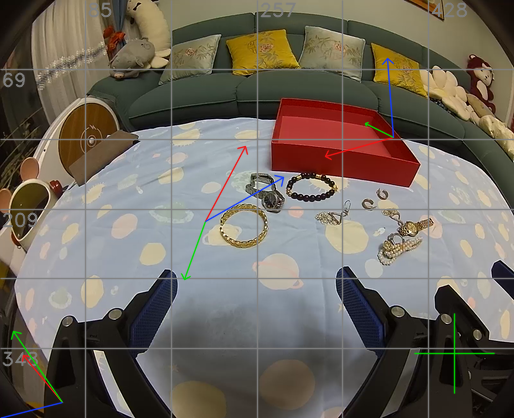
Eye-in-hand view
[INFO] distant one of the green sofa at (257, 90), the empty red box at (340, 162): the green sofa
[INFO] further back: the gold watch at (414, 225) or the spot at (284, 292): the gold watch at (414, 225)
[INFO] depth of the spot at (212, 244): 22 centimeters
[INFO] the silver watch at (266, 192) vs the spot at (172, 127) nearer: the silver watch at (266, 192)
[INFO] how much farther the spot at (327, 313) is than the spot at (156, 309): 8 centimeters
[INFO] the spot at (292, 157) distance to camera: 27 centimeters
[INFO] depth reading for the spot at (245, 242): 22 centimeters
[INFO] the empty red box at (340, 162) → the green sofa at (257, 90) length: 77 centimeters
